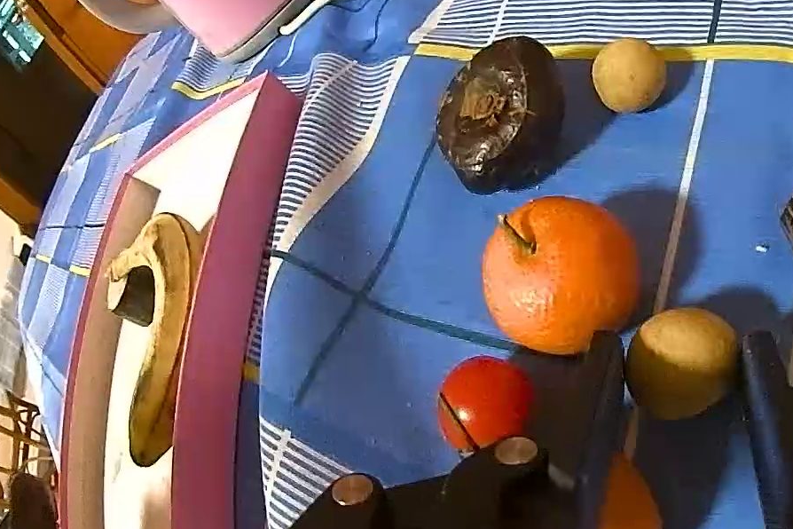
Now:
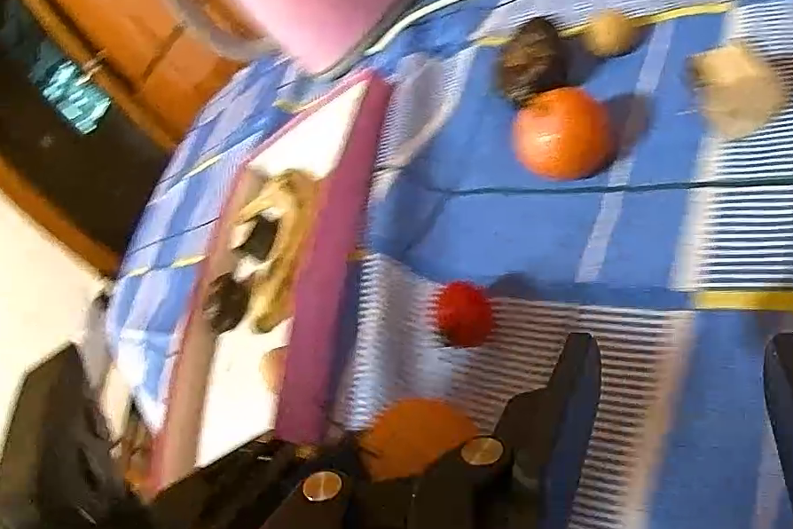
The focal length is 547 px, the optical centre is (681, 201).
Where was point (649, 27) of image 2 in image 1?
[683, 66]
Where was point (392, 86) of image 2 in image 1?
[299, 99]
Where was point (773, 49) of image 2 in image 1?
out of view
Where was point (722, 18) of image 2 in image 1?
out of view
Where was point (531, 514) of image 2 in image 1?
on the gripper
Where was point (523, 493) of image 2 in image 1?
on the gripper
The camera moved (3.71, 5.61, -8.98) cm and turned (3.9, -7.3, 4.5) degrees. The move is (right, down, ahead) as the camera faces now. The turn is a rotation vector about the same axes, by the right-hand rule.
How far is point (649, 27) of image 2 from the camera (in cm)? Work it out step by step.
Match in image 1: (683, 66)
Lens distortion: small
Corrected for the turn = (683, 66) rotated by (-3.9, 7.3, -4.5) degrees = (743, 102)
Shift in x = 743 − 649 = 94 px
Pixels from centre = 743 − 681 = 62 px
Depth = (focal length × move right − pixels from centre × move ahead) ÷ shift = (547 × 3.71 − 62 × (-8.98)) ÷ 94 = (2029.37 − (-556.76)) ÷ 94 = 2586.13 ÷ 94 = 27.5 cm
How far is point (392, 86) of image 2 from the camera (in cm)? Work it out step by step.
Match in image 1: (299, 99)
Lens distortion: too large to triangulate
Depth by eye ≈ 32.2 cm
